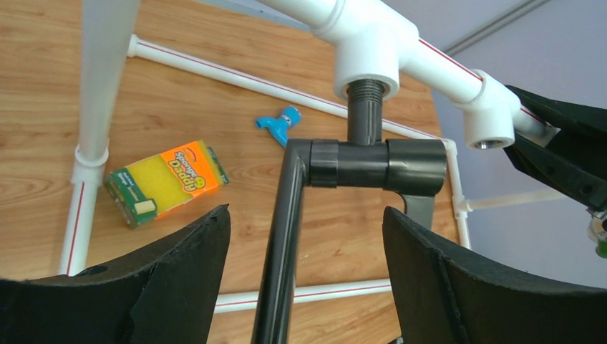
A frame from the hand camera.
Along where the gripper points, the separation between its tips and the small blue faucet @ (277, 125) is 35.6 cm.
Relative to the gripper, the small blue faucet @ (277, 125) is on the left.
